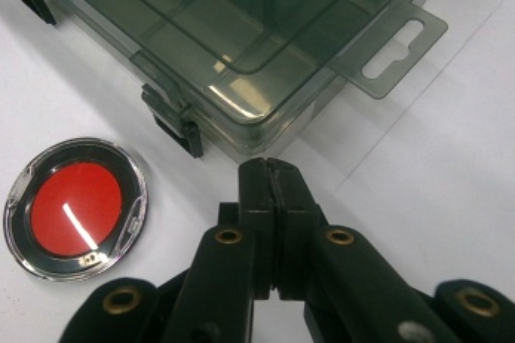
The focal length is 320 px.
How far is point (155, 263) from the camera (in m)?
0.132
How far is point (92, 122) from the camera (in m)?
0.156
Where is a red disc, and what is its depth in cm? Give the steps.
Pixel: (74, 210)
Edges: (41, 244), (111, 174)
Apparent span = √((111 − 41)² + (244 − 174)²) = 99 px
Real span ≈ 4.0 cm
Distance = focal length × real span / apparent span = 320 × 4.0 / 99 = 12.9 cm
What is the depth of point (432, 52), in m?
0.152
